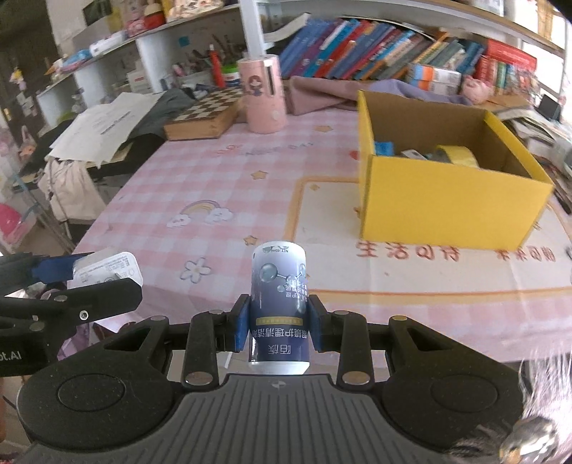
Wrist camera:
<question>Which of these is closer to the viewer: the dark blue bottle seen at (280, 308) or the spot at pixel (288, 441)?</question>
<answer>spot at pixel (288, 441)</answer>
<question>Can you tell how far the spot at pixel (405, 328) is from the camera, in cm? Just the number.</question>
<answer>7.6</answer>
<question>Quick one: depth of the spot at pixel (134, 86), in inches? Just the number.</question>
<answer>31.3</answer>
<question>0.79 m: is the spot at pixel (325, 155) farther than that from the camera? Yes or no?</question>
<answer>no</answer>
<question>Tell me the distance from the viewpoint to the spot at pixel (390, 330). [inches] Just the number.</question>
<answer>3.2</answer>
